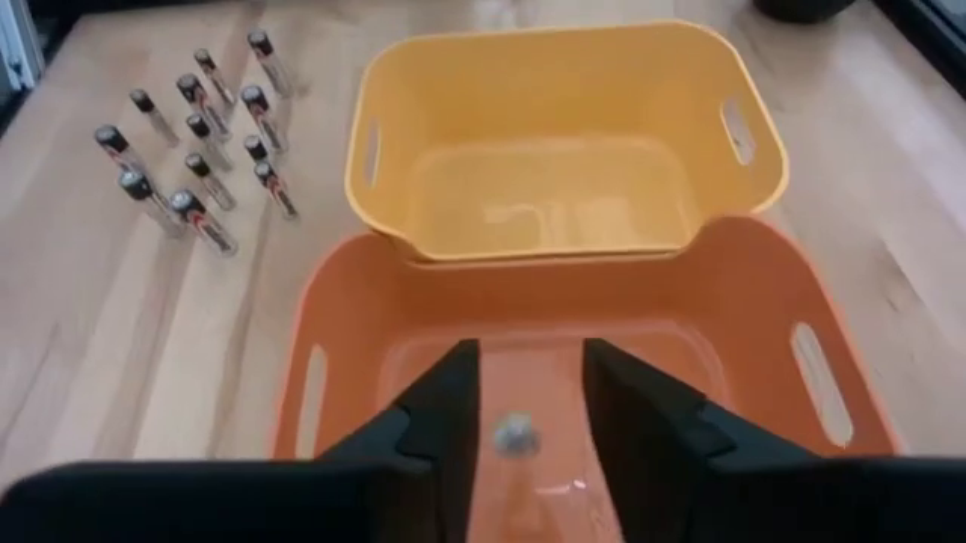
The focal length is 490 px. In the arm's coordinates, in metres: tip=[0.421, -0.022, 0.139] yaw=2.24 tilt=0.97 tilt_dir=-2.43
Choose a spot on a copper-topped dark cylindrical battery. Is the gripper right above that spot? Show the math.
Copper-topped dark cylindrical battery: pixel (192, 91)
Where the gripper would land: (530, 487)
Gap right in the image ~ -0.210 m
Gap up in the image ~ 0.235 m
Image right, in the arm's axes = (cos(yaw), sin(yaw)) = (cos(2.24), sin(2.24)) = (-0.620, 0.784)
Image up, in the arm's axes = (-sin(yaw), cos(yaw)) = (-0.784, -0.620)
Move = gap right * image right + gap up * image up = -0.210 * (-0.620, 0.784) + 0.235 * (-0.784, -0.620) = (-0.054, -0.310) m
Goal = tip + move = (0.421, -0.022) + (-0.054, -0.310) = (0.367, -0.332) m
Length of the move = sqrt((-0.054)**2 + (-0.310)**2) = 0.315 m
Lined up (within 0.02 m)? 0.315 >= 0.02, so no
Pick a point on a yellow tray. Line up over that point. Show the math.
Yellow tray: pixel (554, 142)
Where the gripper would land: (530, 487)
Gap right in the image ~ 0.028 m
Gap up in the image ~ 0.215 m
Image right, in the arm's axes = (cos(yaw), sin(yaw)) = (cos(2.24), sin(2.24)) = (-0.620, 0.784)
Image up, in the arm's axes = (-sin(yaw), cos(yaw)) = (-0.784, -0.620)
Move = gap right * image right + gap up * image up = 0.028 * (-0.620, 0.784) + 0.215 * (-0.784, -0.620) = (-0.186, -0.111) m
Goal = tip + move = (0.421, -0.022) + (-0.186, -0.111) = (0.235, -0.133) m
Length of the move = sqrt((-0.186)**2 + (-0.111)**2) = 0.217 m
Lined up already (within 0.02 m)? 0.217 >= 0.02, so no
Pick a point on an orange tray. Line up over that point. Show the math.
Orange tray: pixel (702, 308)
Where the gripper would land: (530, 487)
Gap right in the image ~ 0.087 m
Gap up in the image ~ 0.074 m
Image right, in the arm's axes = (cos(yaw), sin(yaw)) = (cos(2.24), sin(2.24)) = (-0.620, 0.784)
Image up, in the arm's axes = (-sin(yaw), cos(yaw)) = (-0.784, -0.620)
Move = gap right * image right + gap up * image up = 0.087 * (-0.620, 0.784) + 0.074 * (-0.784, -0.620) = (-0.112, 0.022) m
Goal = tip + move = (0.421, -0.022) + (-0.112, 0.022) = (0.309, 0.000) m
Length of the move = sqrt((-0.112)**2 + 0.022**2) = 0.114 m
Lined up already (within 0.02 m)? 0.114 >= 0.02, so no
